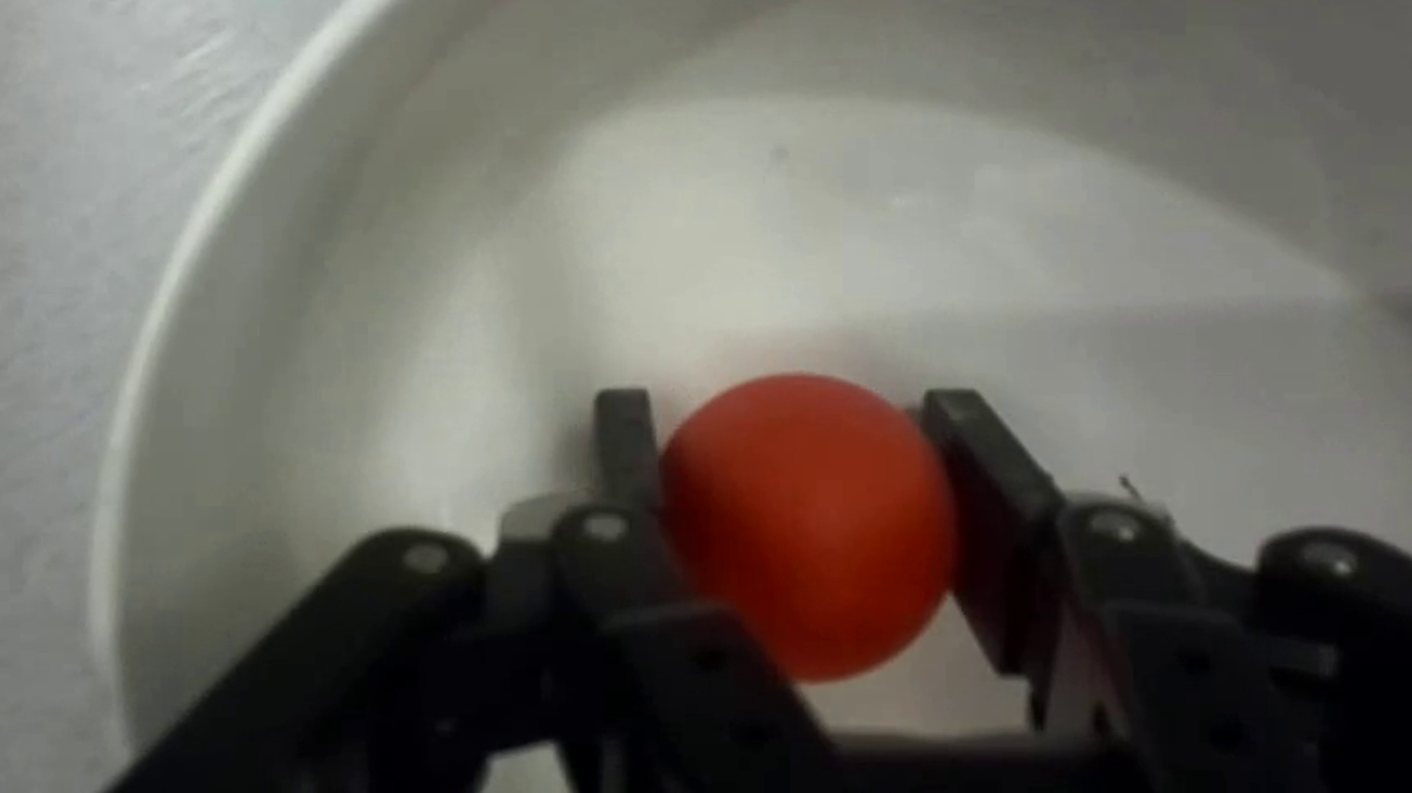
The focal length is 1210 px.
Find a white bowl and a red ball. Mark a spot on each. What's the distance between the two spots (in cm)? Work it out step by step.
White bowl: pixel (1010, 58), depth ≈ 15.1 cm
Red ball: pixel (805, 483), depth ≈ 15.0 cm
Difference in the image plane ≈ 5.9 cm
Depth difference = 15.1 - 15.0 = 0.1 cm
Straight-line distance = √(difference in the image plane² + depth difference²) = √(5.9² + 0.1²) = 5.9 cm
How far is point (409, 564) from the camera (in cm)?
11.7
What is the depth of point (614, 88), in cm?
14.9
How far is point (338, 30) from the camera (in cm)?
10.6
